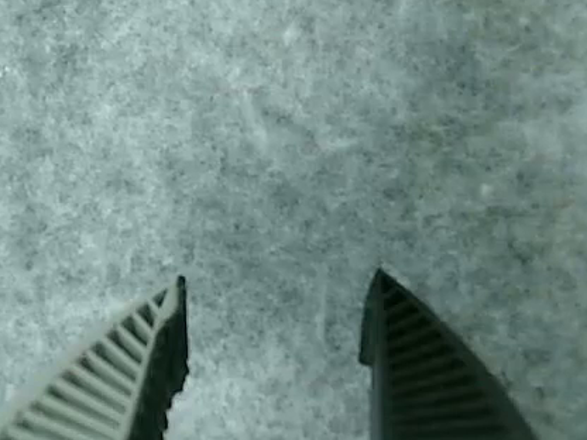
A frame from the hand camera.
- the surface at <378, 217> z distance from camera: 12.6cm
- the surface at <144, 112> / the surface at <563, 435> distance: 10.4cm
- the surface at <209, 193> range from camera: 12.6cm
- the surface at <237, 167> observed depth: 12.6cm
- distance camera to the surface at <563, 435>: 12.9cm
